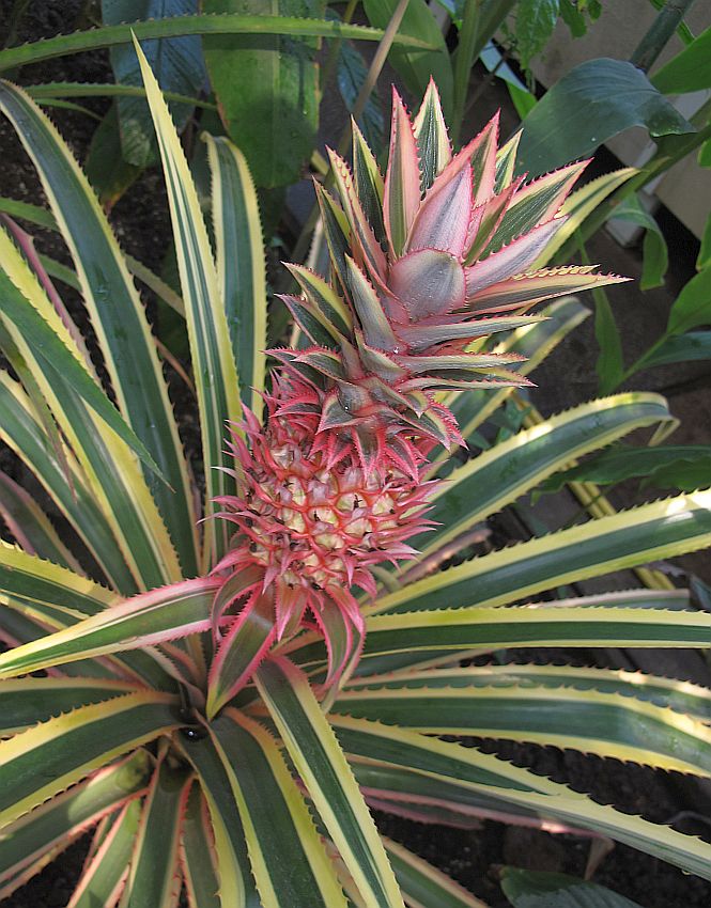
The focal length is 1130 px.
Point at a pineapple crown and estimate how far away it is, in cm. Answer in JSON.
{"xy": [423, 280], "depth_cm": 44.4}
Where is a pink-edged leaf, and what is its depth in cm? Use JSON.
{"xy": [400, 179], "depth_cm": 45.1}
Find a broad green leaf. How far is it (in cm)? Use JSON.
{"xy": [200, 314], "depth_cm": 58.3}
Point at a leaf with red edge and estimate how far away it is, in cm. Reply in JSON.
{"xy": [242, 651], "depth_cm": 54.7}
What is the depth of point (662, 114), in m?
0.651
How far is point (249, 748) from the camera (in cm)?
56.1
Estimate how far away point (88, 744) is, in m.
0.525
